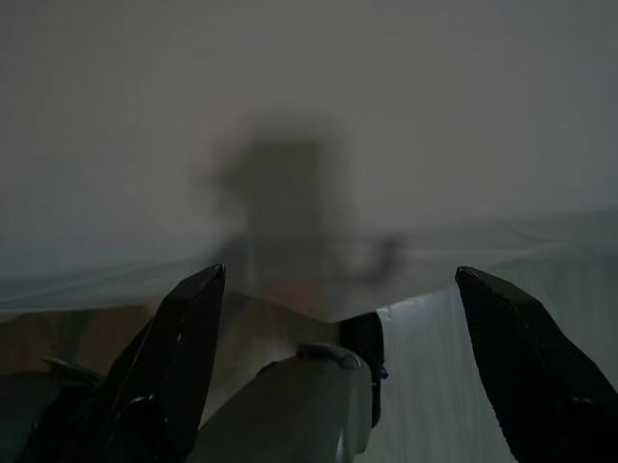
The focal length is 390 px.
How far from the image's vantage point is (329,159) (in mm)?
192

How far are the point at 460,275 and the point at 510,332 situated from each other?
0.028 meters

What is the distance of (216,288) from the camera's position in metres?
0.103

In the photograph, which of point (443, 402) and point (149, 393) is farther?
point (443, 402)

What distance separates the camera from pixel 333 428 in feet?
0.739

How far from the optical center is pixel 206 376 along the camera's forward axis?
90 mm

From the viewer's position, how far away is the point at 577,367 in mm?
70

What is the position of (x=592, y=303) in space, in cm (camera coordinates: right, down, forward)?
(44.7, 12.1, 61.6)

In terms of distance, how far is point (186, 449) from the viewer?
76 mm

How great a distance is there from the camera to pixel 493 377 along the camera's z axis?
3.50 inches

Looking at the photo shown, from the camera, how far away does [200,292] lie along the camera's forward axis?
0.090 m

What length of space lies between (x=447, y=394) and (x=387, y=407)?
0.325 feet

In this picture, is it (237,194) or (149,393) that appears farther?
(237,194)

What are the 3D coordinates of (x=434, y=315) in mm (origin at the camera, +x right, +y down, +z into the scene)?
(199, 142, 623)

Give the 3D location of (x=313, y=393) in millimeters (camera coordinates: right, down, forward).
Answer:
(2, 99, 232)

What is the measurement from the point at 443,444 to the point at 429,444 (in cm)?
2.3

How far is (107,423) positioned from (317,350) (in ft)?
0.955

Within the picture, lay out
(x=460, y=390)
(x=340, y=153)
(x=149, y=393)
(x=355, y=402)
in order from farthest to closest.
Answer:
(x=460, y=390), (x=355, y=402), (x=340, y=153), (x=149, y=393)

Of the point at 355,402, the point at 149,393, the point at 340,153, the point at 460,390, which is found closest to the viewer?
the point at 149,393

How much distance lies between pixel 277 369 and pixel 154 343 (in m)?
0.210

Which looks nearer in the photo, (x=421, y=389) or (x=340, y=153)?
(x=340, y=153)

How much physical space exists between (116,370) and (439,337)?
0.632m

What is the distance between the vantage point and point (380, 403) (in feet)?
2.082
